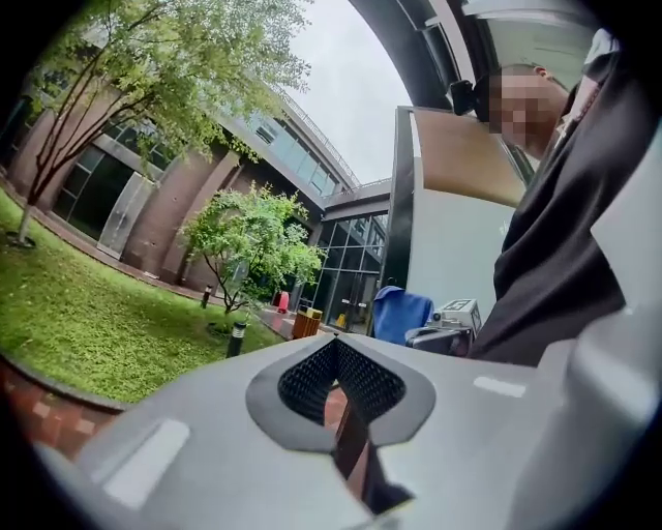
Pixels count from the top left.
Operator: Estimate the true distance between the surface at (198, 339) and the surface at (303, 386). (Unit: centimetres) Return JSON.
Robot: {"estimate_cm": 253.8}
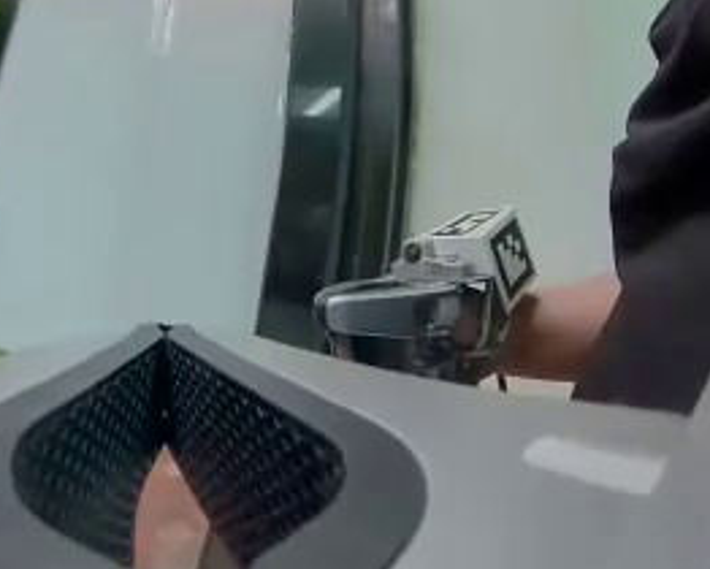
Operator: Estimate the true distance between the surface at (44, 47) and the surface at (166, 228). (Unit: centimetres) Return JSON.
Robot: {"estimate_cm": 45.9}
